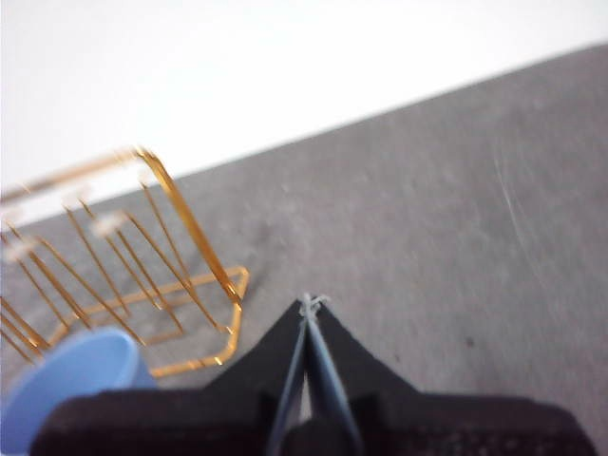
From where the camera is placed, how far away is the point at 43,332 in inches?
19.88

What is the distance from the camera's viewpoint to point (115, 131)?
0.785 m

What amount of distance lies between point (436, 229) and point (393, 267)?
0.213 ft

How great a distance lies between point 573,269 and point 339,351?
0.305 meters

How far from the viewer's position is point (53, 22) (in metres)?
0.689

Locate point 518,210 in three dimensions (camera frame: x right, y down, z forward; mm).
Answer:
(196, -15, 409)

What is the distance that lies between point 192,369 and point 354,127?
50.4 centimetres

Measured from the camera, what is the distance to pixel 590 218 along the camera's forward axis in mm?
370

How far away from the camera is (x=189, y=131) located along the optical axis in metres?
0.785

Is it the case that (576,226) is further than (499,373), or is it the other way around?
(576,226)

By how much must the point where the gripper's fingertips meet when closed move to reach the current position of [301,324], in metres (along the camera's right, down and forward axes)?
(-0.004, -0.005, -0.014)

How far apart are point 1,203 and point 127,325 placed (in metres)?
0.174

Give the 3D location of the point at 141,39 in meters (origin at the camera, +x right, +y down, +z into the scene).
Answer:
(-0.279, -0.306, 0.704)

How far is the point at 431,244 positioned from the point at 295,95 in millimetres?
446

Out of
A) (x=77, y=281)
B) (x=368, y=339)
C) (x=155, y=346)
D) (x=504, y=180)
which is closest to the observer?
(x=368, y=339)

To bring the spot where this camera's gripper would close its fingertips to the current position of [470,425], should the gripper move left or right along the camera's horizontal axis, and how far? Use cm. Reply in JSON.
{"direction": "right", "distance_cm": 1.9}

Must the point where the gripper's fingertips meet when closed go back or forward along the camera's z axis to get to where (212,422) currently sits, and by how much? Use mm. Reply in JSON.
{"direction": "back", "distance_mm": 70}

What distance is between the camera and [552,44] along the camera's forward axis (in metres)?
0.704

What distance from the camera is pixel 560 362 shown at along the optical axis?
0.893 feet

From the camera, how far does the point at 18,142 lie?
79.4 centimetres

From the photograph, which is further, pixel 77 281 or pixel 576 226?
pixel 77 281

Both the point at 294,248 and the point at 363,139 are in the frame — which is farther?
the point at 363,139

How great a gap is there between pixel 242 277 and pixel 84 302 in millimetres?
221

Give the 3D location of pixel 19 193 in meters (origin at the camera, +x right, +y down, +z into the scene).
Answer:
(-0.232, -0.026, 0.342)

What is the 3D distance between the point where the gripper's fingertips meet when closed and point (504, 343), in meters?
0.223

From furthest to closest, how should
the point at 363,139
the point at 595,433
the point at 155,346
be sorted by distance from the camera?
the point at 363,139 > the point at 155,346 > the point at 595,433

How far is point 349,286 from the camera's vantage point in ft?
1.300
